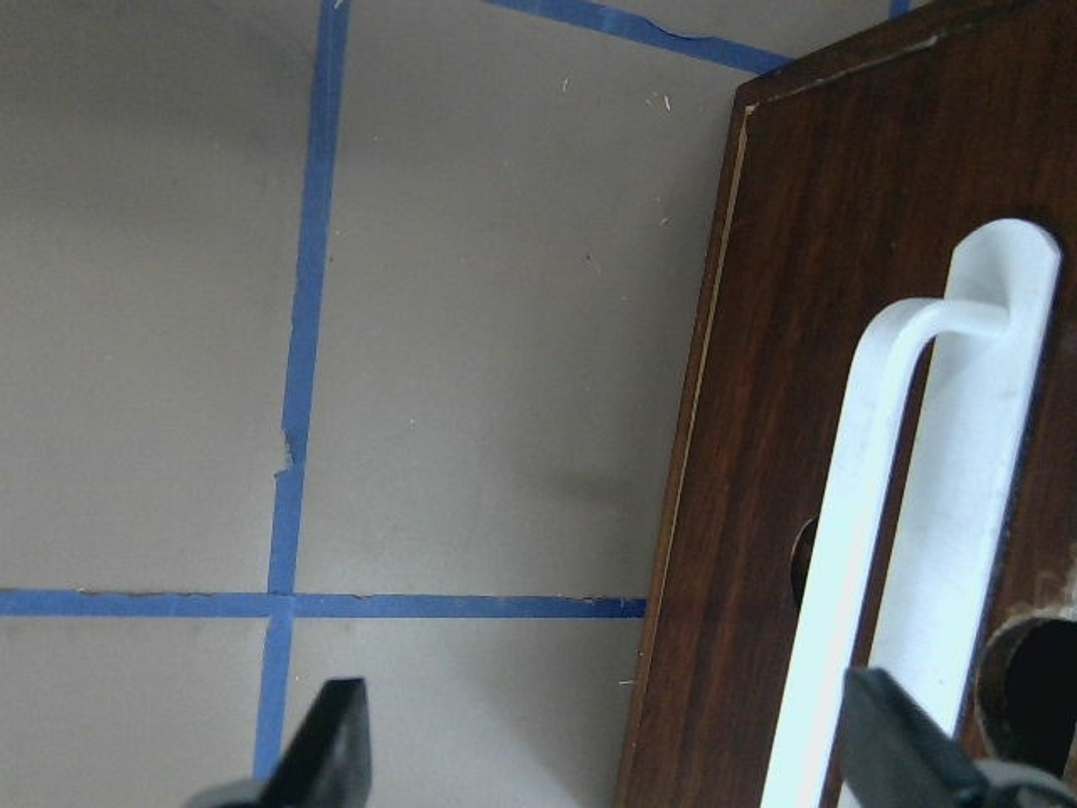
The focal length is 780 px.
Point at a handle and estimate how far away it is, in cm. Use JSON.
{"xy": [988, 320], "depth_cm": 18.0}
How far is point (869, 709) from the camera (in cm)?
13.4
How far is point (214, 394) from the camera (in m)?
0.291
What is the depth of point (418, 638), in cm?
33.1
